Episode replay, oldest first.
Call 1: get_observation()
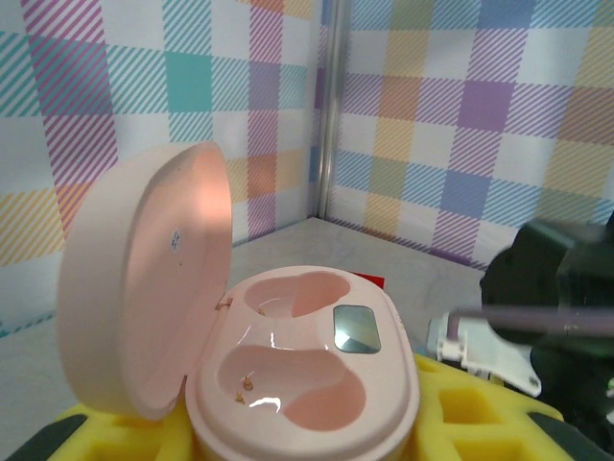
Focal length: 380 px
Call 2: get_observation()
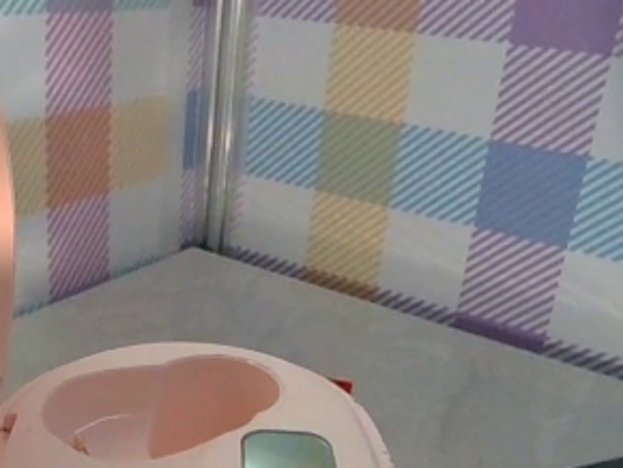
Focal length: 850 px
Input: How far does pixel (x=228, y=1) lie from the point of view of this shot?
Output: From the lens, pixel (x=228, y=1) is about 35.6 in away.
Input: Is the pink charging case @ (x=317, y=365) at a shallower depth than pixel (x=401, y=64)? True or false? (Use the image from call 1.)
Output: True.
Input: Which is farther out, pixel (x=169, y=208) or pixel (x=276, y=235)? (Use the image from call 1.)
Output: For pixel (x=169, y=208) versus pixel (x=276, y=235), the deeper object is pixel (x=276, y=235).
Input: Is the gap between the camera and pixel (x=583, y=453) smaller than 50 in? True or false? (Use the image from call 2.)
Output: True.
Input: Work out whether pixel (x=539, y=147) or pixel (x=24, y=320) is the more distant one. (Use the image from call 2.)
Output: Of pixel (x=539, y=147) and pixel (x=24, y=320), the camera is farther from pixel (x=539, y=147).
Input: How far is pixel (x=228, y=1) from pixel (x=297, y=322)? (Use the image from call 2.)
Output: The segment joining pixel (x=228, y=1) and pixel (x=297, y=322) has a length of 14.3 in.
